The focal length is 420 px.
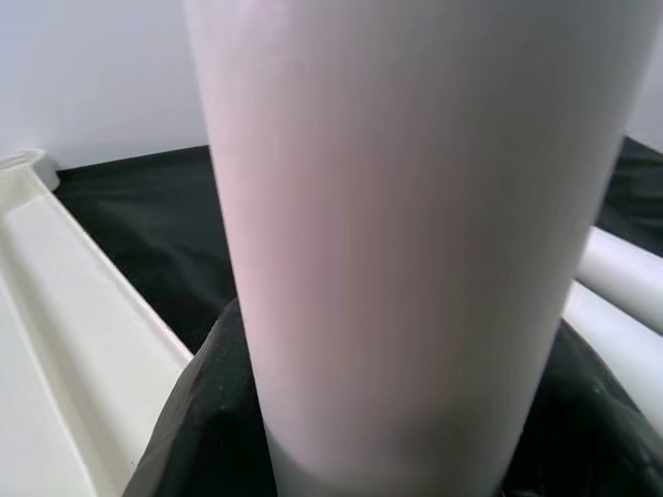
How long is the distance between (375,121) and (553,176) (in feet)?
0.07

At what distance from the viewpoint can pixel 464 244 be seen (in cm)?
4.6

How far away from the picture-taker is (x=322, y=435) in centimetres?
5.4

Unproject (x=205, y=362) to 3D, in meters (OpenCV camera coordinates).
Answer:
(-0.019, 0.018, 0.062)

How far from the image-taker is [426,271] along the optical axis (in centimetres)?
4.7

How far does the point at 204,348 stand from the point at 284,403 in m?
0.02

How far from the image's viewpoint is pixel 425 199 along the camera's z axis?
4.4cm

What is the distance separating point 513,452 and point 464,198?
4.1 centimetres

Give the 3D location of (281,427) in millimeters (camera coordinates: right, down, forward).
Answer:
(-7, 25, 57)

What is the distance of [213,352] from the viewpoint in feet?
0.21

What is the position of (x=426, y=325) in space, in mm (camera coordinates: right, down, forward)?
(11, 10, 50)

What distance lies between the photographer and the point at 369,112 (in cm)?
4.1

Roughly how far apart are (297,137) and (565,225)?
32 millimetres

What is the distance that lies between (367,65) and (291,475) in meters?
0.06

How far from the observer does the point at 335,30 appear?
39 millimetres

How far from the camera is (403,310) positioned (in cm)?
4.9

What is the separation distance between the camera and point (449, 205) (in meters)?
0.04
